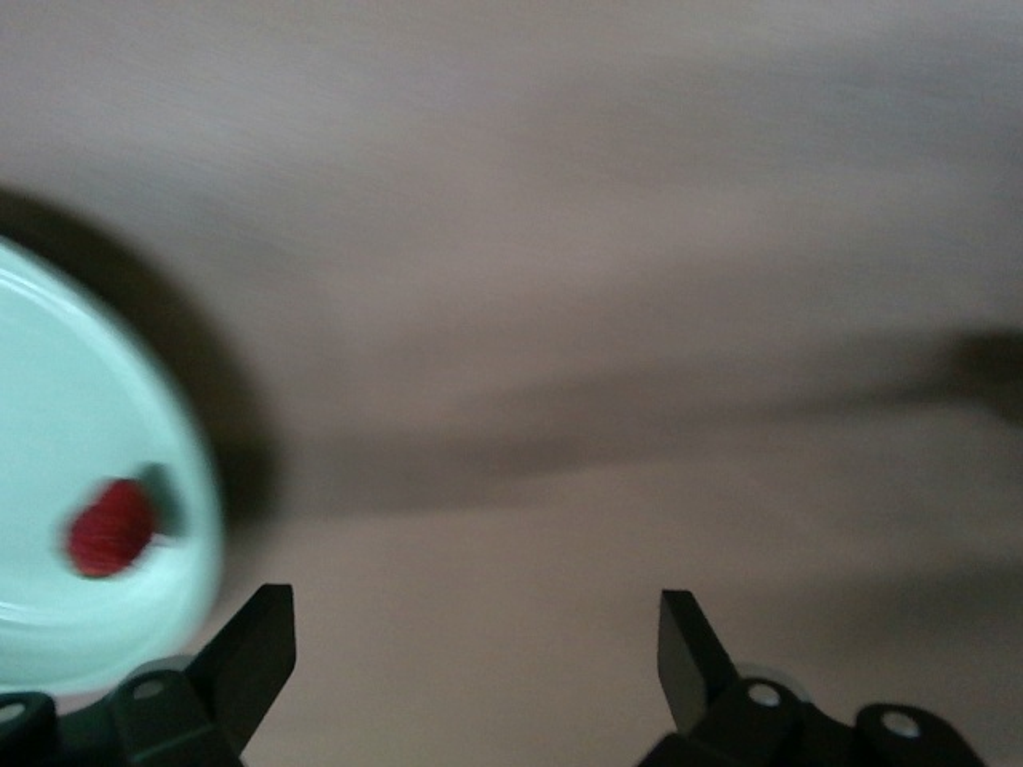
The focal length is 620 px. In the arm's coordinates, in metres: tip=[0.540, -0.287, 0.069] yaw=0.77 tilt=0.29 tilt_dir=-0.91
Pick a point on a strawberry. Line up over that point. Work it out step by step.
Strawberry: pixel (112, 531)
Going straight down, the gripper lands at: (494, 484)
Error right in the picture ≈ -0.134 m
Error up in the picture ≈ -0.005 m
Picture right, in the arm's axes = (cos(yaw), sin(yaw)) = (cos(0.77), sin(0.77)) = (0.718, 0.696)
Picture up, in the arm's axes = (-sin(yaw), cos(yaw)) = (-0.696, 0.718)
Move = error right * picture right + error up * picture up = -0.134 * (0.718, 0.696) + (-0.005) * (-0.696, 0.718) = (-0.093, -0.097) m
Target = tip + move = (0.540, -0.287) + (-0.093, -0.097) = (0.447, -0.384) m
Length of the move = sqrt((-0.093)^2 + (-0.097)^2) = 0.134 m
Lined up before moving (within 0.02 m)? 0.134 >= 0.02, so no
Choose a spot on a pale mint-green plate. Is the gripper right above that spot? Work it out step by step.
Pale mint-green plate: pixel (93, 411)
Going straight down, the gripper lands at: (494, 484)
Error right in the picture ≈ -0.144 m
Error up in the picture ≈ 0.032 m
Picture right, in the arm's axes = (cos(yaw), sin(yaw)) = (cos(0.77), sin(0.77)) = (0.718, 0.696)
Picture up, in the arm's axes = (-sin(yaw), cos(yaw)) = (-0.696, 0.718)
Move = error right * picture right + error up * picture up = -0.144 * (0.718, 0.696) + 0.032 * (-0.696, 0.718) = (-0.126, -0.077) m
Target = tip + move = (0.540, -0.287) + (-0.126, -0.077) = (0.414, -0.364) m
Length of the move = sqrt((-0.126)^2 + (-0.077)^2) = 0.148 m
Lined up (within 0.02 m)? 0.148 >= 0.02, so no
